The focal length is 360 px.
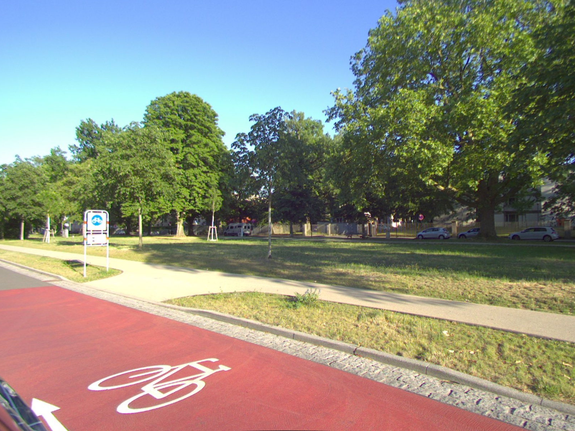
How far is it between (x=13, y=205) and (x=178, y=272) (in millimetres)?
37186

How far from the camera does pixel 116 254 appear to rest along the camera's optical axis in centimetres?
1994

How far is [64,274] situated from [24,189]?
37.3 meters

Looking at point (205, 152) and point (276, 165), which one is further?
point (205, 152)

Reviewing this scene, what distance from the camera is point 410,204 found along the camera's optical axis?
180ft

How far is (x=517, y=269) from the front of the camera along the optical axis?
33.9 feet

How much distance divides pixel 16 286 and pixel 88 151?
76086 mm

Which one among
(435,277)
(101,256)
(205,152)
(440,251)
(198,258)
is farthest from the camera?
(205,152)

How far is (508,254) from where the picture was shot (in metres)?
14.9

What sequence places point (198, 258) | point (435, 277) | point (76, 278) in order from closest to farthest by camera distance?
1. point (435, 277)
2. point (76, 278)
3. point (198, 258)

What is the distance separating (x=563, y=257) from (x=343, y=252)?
29.7 feet

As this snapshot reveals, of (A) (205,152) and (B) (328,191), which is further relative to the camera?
(B) (328,191)

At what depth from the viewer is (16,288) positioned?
10077mm

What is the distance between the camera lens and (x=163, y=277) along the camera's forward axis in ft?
37.6

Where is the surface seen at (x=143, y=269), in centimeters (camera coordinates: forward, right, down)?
(1362, -544, 197)

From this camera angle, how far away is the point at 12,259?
19.8 m

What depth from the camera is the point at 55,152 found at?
7185 cm

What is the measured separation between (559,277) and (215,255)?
12851 mm

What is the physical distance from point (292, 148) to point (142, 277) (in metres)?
6.46

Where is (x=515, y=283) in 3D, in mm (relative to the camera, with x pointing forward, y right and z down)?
(7836, 4997, 1448)

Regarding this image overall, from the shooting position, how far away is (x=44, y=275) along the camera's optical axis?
13175mm

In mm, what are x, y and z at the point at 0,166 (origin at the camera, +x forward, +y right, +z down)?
(39799, -31709, -5288)

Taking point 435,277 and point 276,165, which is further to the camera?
point 276,165
